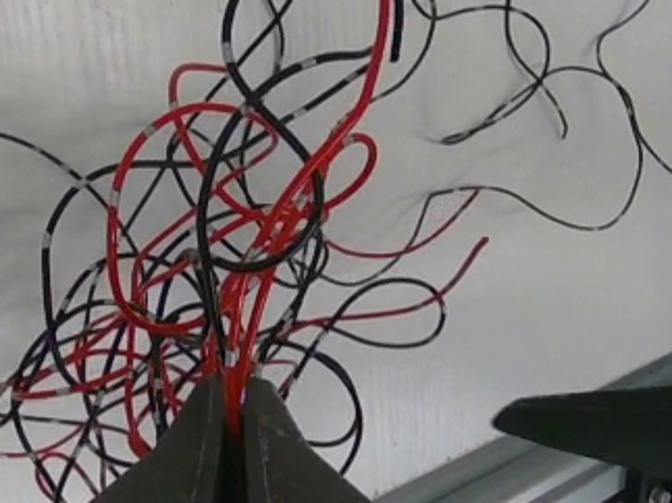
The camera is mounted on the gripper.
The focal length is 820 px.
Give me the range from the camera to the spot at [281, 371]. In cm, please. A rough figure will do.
I'd say 31 cm.
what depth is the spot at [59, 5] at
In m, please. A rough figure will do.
Roughly 0.22 m from the viewpoint.
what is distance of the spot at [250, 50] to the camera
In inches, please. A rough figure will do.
The spot at [250, 50] sits about 10 in away.
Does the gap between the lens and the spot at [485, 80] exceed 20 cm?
yes
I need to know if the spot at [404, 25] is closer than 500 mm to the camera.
yes
